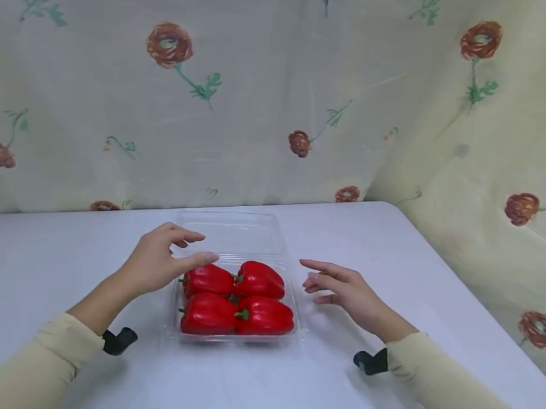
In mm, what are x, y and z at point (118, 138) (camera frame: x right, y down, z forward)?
(-295, -143, 599)

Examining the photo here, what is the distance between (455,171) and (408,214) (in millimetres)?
172

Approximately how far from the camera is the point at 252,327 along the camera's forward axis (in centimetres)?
51.5

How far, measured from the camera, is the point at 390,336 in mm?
480

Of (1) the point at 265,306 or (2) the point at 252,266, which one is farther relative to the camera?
(2) the point at 252,266

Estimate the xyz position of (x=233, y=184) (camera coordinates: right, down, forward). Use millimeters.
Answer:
(-92, -53, 774)

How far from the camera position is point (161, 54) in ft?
1.658

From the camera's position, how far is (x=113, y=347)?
1.279ft

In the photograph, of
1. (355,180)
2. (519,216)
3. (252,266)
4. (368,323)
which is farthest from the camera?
(355,180)

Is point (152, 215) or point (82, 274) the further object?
point (152, 215)

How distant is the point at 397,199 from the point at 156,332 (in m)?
0.705

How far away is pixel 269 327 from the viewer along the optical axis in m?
0.518

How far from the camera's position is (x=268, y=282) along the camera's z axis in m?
0.587

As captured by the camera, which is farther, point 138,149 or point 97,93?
point 138,149

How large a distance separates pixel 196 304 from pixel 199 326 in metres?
0.038

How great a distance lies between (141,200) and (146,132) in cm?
19.9

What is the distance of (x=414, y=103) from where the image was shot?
0.738 m

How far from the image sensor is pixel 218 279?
0.559 meters

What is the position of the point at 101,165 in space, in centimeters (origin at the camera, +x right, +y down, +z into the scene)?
(-35.0, -9.1, 63.4)

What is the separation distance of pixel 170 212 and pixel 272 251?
0.816ft

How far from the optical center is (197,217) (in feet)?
2.397

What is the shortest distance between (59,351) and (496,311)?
0.788m

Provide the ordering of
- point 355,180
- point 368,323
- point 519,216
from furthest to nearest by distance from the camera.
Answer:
point 355,180, point 519,216, point 368,323
